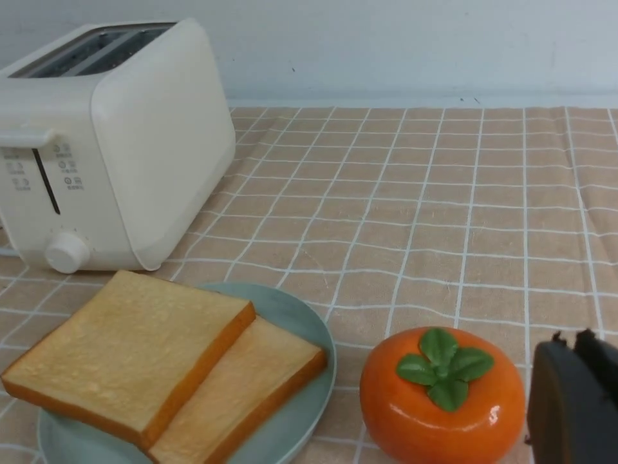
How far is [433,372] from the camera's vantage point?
0.305 m

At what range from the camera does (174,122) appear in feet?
1.643

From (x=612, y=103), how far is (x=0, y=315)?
673 mm

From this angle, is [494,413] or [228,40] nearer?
[494,413]

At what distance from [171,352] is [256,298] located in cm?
8.6

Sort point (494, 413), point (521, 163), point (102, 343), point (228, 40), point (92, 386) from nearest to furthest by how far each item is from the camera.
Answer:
1. point (494, 413)
2. point (92, 386)
3. point (102, 343)
4. point (521, 163)
5. point (228, 40)

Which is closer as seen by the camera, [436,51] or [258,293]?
[258,293]

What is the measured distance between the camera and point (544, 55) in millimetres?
682

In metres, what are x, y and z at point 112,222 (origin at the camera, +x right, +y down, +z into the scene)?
(-0.150, -0.008, 0.458)

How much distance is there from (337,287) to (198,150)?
189 millimetres

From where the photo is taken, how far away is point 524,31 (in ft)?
2.216

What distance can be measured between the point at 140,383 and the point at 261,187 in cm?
30.4

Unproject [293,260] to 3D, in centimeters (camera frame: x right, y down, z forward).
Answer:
(-1.3, 2.5, 50.6)

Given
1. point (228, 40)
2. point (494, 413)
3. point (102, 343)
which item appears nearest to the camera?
point (494, 413)

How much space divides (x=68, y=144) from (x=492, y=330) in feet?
1.075

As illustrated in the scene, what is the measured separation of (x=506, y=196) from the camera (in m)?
0.545

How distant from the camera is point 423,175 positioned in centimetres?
60.0

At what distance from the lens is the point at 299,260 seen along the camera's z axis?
504 millimetres

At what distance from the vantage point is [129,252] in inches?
18.59

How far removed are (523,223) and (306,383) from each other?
0.253 m

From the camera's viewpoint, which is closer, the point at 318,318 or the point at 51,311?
the point at 318,318

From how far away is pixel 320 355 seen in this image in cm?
37.8

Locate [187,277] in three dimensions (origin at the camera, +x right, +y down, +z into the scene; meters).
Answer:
(-0.104, 0.039, 0.504)
